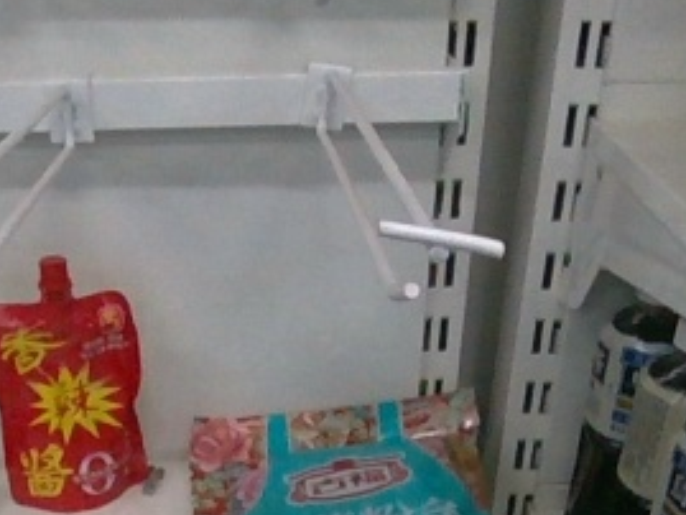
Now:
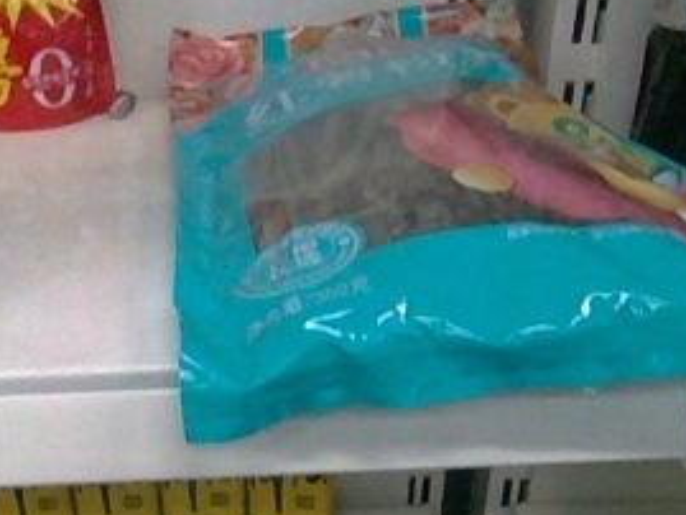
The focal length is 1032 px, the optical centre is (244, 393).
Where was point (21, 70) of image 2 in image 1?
[73, 470]
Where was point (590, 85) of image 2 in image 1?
[538, 442]
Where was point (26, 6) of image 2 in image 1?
[77, 424]
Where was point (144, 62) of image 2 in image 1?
[169, 436]
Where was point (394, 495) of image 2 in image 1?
out of view
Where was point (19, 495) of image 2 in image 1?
out of view
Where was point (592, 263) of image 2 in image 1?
out of view
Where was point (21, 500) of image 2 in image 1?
out of view
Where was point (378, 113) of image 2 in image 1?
out of view
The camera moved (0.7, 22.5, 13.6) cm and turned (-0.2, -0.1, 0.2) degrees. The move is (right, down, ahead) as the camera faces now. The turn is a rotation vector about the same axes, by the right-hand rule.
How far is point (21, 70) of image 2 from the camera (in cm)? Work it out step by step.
In image 1: (73, 470)
Lens distortion: small
Corrected for the turn = (73, 470) rotated by (0.2, 0.1, -0.2) degrees = (75, 467)
Disparity in y = 467 - 70 = 397 px
Pixels from centre = 467 - 393 = 74 px
Depth = (focal length * move down - pixels from centre * move ahead) / disparity = (1032 * 22.5 - 74 * 13.6) / 397 = (23220 - 1006.4) / 397 = 22213.6 / 397 = 56.0 cm
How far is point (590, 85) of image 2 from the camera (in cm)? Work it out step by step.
In image 1: (538, 442)
Lens distortion: small
Corrected for the turn = (538, 442) rotated by (0.2, 0.1, -0.2) degrees = (540, 437)
Disparity in y = 437 - 85 = 352 px
Pixels from centre = 437 - 393 = 44 px
Depth = (focal length * move down - pixels from centre * move ahead) / disparity = (1032 * 22.5 - 44 * 13.6) / 352 = (23220 - 598.4) / 352 = 22621.6 / 352 = 64.3 cm
